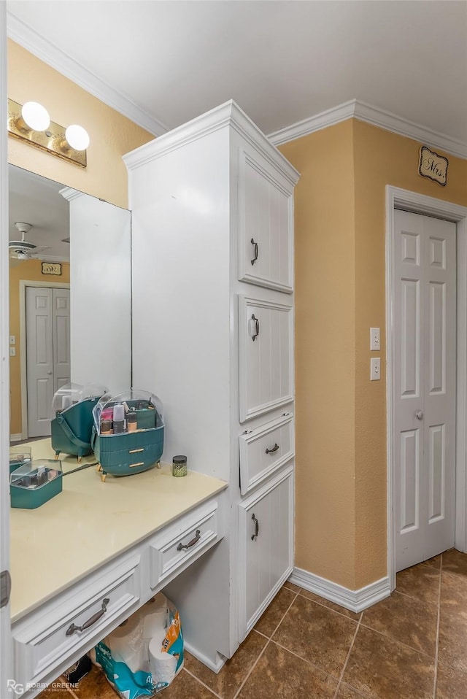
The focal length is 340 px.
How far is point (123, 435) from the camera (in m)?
1.349
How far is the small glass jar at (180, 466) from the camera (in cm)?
137.8
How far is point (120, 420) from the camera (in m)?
1.338
